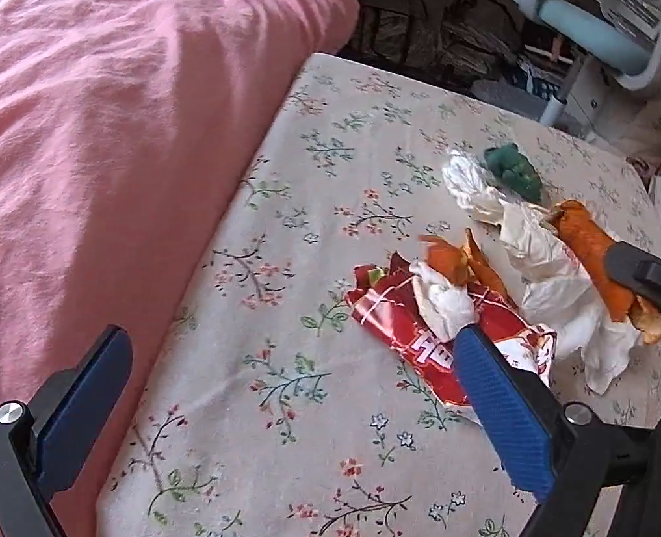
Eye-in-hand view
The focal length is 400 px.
| the pink bed located at [1, 119] depth (from camera) | 17.7 cm |
| crumpled tissue pixel | [443, 301] |
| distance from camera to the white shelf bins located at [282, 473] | Not in this picture |
| 3D distance between the surface at [186, 196] and the surface at [221, 115] | 9.4 cm |
| the floral cloth located at [294, 477] depth from viewpoint | 17.6 cm |
| torn red snack wrapper position in the image | [424, 334] |
